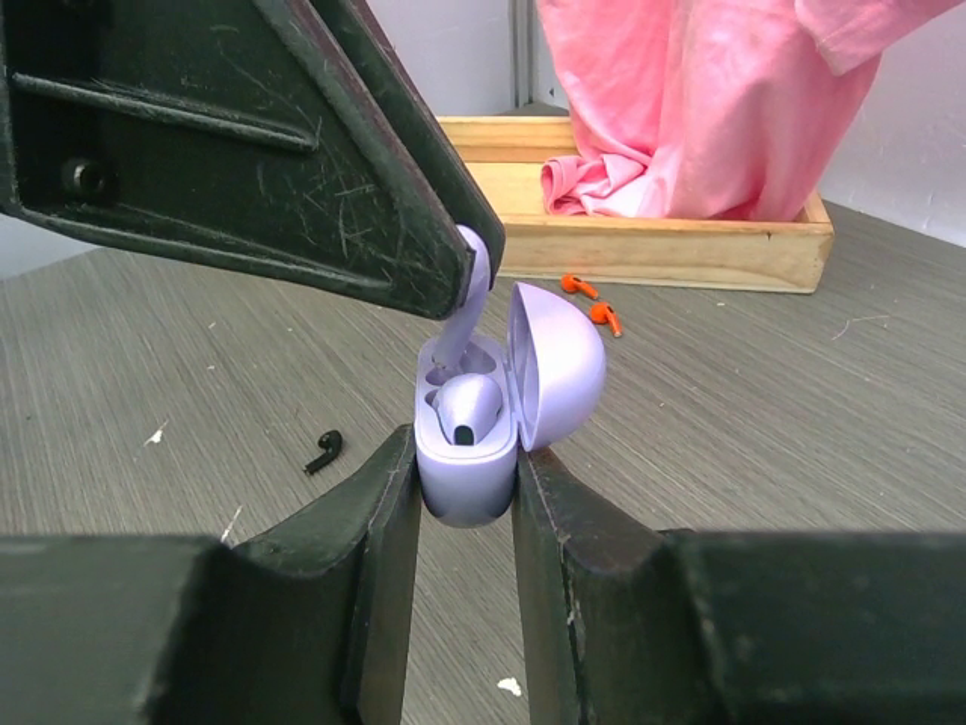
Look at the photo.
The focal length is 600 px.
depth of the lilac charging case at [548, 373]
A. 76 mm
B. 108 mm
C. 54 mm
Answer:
B. 108 mm
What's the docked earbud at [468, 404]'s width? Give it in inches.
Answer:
0.5 in
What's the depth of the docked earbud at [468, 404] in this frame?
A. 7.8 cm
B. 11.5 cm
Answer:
B. 11.5 cm
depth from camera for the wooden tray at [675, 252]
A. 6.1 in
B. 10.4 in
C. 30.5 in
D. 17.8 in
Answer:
D. 17.8 in
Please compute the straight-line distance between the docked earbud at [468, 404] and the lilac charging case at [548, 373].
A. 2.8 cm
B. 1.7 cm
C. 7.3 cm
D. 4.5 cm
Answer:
B. 1.7 cm
